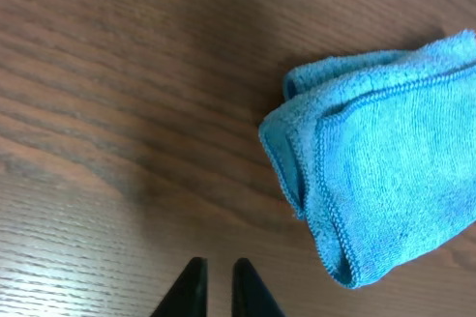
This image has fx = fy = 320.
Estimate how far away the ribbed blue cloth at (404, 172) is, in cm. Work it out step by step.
Physical span ≈ 12.2 cm
Edges: (354, 56), (436, 246)
Apparent span = √((436 - 354)² + (246 - 56)²) = 207 px
Depth = focal length · physical span / apparent span = 320 · 12.2 / 207 = 18.9 cm
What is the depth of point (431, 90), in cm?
18.0
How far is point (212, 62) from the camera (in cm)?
18.6
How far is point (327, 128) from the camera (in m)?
0.16
